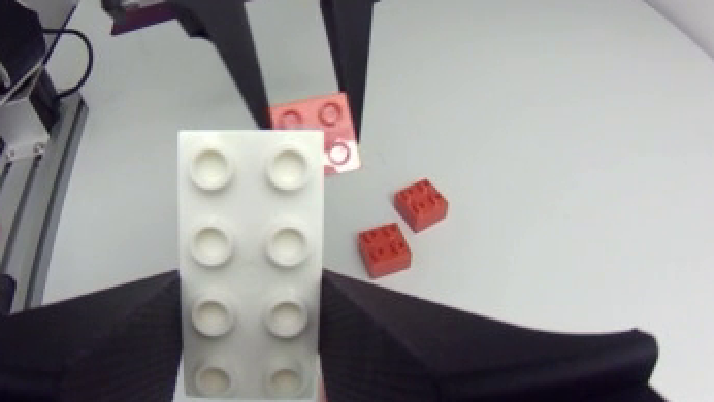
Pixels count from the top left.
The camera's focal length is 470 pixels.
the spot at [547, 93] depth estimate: 484 millimetres
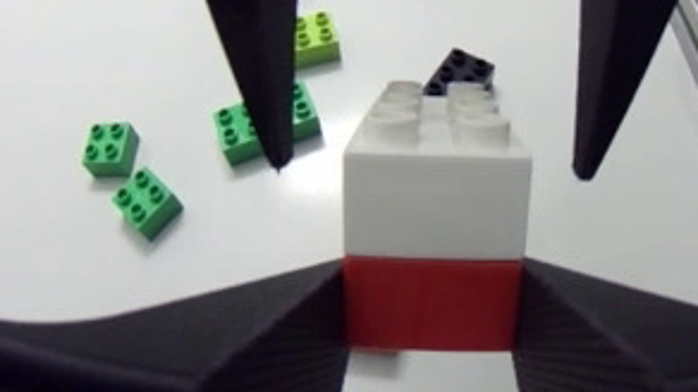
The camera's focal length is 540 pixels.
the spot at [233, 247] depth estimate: 317 millimetres
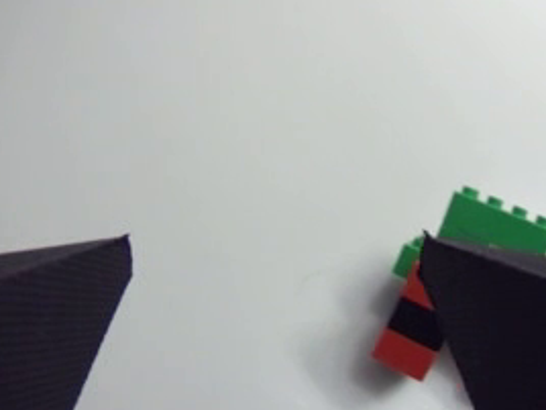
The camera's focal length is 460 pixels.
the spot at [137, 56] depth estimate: 401 millimetres
